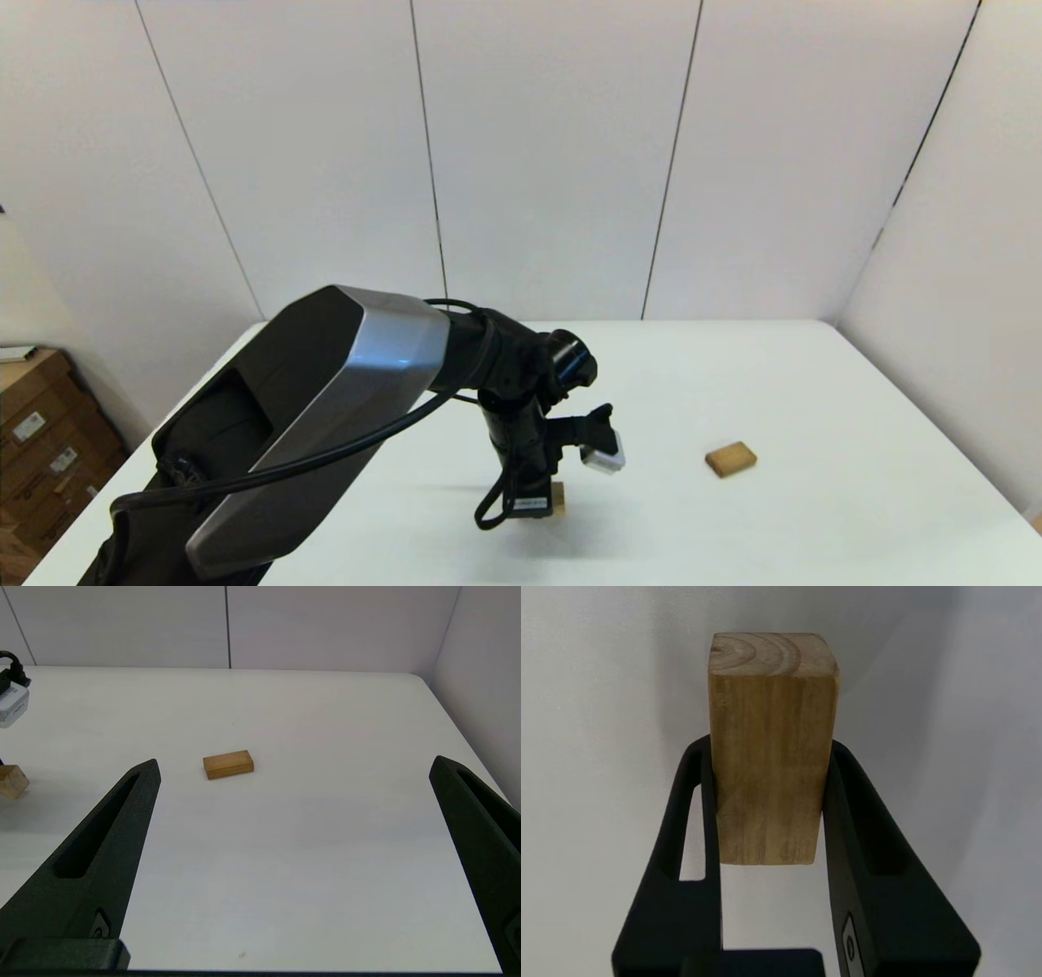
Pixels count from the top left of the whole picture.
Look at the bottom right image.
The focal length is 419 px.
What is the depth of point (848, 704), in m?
0.134
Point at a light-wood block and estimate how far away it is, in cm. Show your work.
Position in the image: (770, 749)
Endpoints: (711, 748), (830, 748)
Span in pixels = 830 - 711 = 119 px
Physical span: about 2.9 cm
Depth = focal length * physical span / span in pixels = 419 * 2.9 / 119 = 10.2 cm
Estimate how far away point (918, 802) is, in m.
0.151
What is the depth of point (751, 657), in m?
0.099
